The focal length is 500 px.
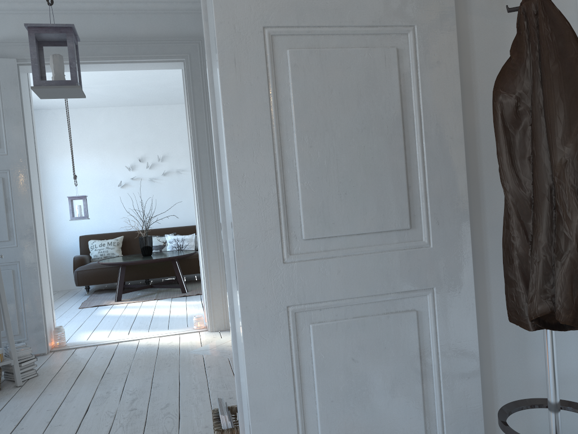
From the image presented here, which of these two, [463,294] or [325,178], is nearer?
[325,178]

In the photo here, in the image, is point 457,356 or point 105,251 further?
point 105,251

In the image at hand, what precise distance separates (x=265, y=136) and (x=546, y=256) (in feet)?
2.32

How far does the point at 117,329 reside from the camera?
4738 millimetres

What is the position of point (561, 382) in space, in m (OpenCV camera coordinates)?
(0.86, 0.49, 1.58)

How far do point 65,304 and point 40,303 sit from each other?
8.74ft

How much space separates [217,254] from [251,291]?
3.07m

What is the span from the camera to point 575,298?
102 cm

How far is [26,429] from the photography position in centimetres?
258

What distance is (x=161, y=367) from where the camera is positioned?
3.43 m

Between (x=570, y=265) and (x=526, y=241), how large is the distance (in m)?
0.11

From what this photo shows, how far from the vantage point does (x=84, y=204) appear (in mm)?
6581

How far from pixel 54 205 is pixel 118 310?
2.96 metres

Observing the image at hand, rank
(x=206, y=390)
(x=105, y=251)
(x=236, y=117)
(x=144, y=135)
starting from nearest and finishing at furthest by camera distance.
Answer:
1. (x=236, y=117)
2. (x=206, y=390)
3. (x=105, y=251)
4. (x=144, y=135)

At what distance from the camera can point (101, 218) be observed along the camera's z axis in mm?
7917

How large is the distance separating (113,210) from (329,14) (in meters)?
7.25

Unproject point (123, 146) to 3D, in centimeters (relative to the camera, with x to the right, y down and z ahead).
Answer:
(-263, -127, 796)

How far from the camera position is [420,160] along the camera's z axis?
137 centimetres

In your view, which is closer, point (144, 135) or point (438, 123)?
point (438, 123)

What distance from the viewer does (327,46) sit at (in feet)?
4.32

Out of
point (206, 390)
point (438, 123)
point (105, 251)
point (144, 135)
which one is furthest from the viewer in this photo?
point (144, 135)

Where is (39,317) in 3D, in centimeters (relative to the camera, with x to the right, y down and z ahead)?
(-198, 72, 398)

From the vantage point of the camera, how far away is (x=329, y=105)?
1.31 meters
